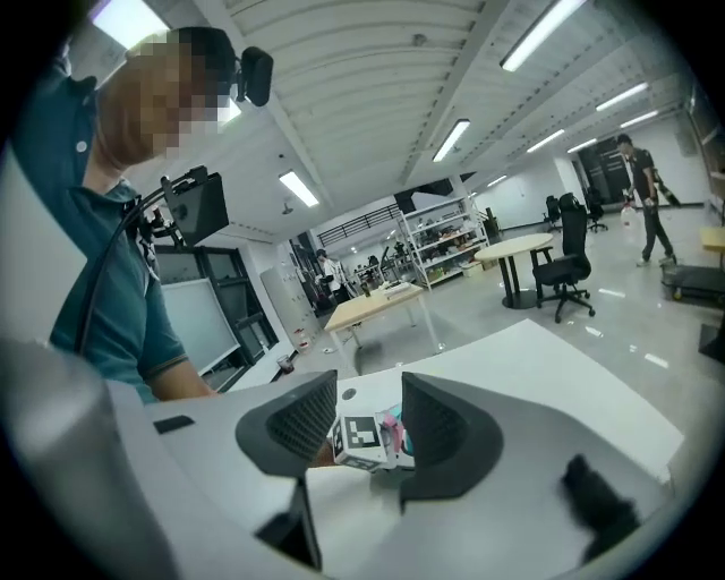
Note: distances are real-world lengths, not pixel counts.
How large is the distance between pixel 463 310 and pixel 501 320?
0.673 metres

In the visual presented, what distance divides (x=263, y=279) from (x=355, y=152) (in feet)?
9.659

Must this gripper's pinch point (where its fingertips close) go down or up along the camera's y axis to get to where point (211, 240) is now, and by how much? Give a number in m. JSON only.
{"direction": "up", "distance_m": 0.933}

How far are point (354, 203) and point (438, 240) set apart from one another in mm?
2307

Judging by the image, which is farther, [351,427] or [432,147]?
[432,147]

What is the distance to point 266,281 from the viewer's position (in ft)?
10.640

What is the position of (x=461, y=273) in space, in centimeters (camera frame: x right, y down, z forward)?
(246.7, -45.9, 410.8)

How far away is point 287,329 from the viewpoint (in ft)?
11.013

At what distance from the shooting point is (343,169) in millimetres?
2672

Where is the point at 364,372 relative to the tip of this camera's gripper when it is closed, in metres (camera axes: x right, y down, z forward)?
(-0.026, 0.962, 1.915)

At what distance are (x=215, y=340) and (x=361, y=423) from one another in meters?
3.077

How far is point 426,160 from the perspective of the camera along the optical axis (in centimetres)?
306.9

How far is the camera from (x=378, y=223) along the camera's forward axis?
15.940 feet

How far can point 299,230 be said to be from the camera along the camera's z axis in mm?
4195

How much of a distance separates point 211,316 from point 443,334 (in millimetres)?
3481

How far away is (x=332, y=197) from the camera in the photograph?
3.658 metres

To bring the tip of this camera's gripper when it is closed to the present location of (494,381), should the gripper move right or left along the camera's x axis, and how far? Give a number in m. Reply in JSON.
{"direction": "right", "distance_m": 0.356}

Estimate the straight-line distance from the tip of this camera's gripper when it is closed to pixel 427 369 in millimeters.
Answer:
544

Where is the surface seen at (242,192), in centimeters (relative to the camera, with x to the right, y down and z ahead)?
(-186.6, -149.7, 202.8)

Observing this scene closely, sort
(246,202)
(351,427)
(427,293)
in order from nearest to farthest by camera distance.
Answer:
1. (351,427)
2. (246,202)
3. (427,293)

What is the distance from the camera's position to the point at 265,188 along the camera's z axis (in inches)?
88.79

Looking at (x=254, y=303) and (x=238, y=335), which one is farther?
(x=254, y=303)

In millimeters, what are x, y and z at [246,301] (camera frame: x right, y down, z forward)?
(-2566, 229, 3200)

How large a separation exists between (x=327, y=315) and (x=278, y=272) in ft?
7.273

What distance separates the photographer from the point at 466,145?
282.0 cm

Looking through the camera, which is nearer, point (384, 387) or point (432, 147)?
point (384, 387)

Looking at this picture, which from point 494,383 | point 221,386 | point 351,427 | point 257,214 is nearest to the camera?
point 351,427
